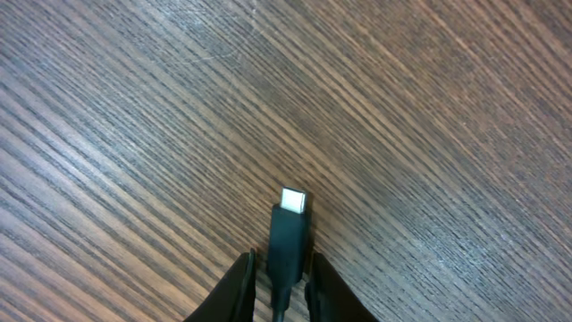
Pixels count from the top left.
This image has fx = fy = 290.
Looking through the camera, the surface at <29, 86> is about 9.0 centimeters away.
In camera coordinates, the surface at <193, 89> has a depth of 8.7 centimeters.
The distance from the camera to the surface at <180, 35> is 8.3 centimeters.
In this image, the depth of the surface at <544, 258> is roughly 9.1 centimeters.
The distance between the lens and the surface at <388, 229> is 9.2 centimeters.
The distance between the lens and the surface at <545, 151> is 8.3 centimeters.
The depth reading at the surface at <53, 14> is 8.5 centimeters.
